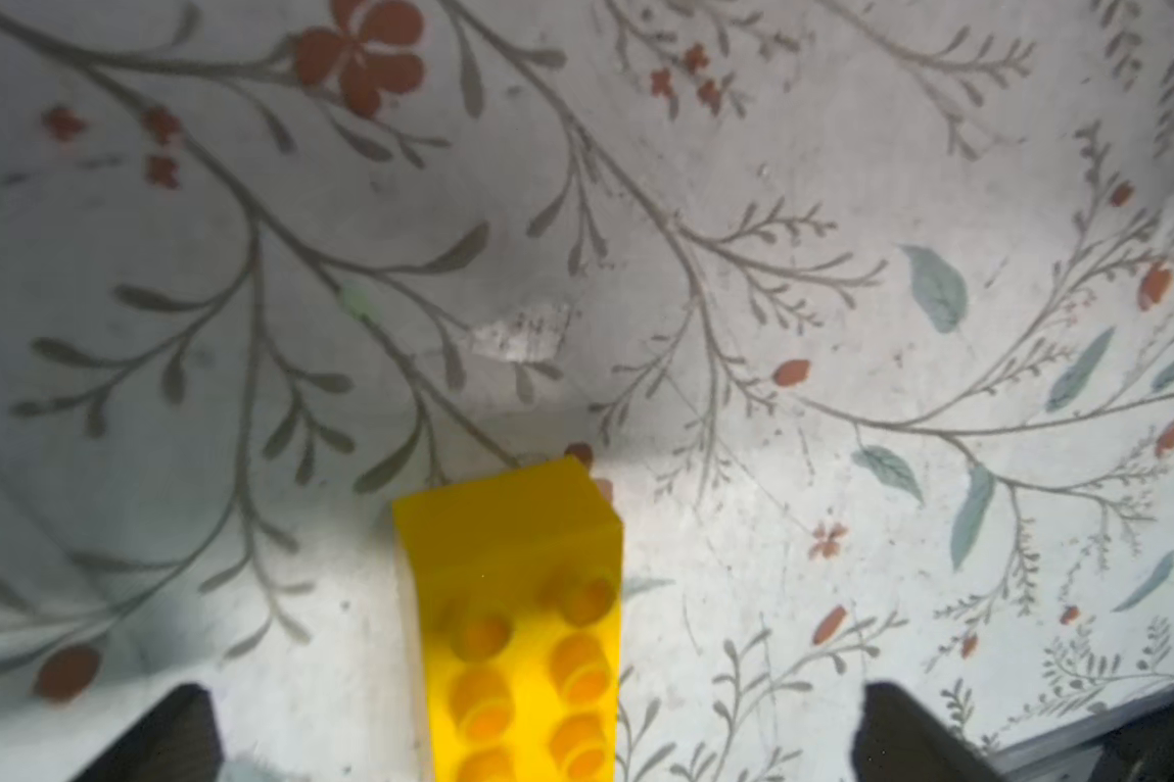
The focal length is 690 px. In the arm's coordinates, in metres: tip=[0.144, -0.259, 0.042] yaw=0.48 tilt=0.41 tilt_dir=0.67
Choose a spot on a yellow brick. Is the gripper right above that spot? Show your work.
Yellow brick: at (517, 673)
Spot straight below the gripper: (513, 684)
Error right in the image ≈ 0.001 m
Error up in the image ≈ 0.000 m
Image right, in the arm's axes = (cos(yaw), sin(yaw)) = (cos(0.48), sin(0.48)) = (0.887, 0.462)
Image up, in the arm's axes = (-sin(yaw), cos(yaw)) = (-0.462, 0.887)
Move = error right × image right + error up × image up = 0.001 × (0.887, 0.462) + 0.000 × (-0.462, 0.887) = (0.001, 0.000) m
Goal = tip + move = (0.144, -0.259) + (0.001, 0.000) = (0.145, -0.259) m
Length of the move = √(0.001² + 0.000²) = 0.001 m
Lined up (within 0.02 m)? 0.001 < 0.02, so yes
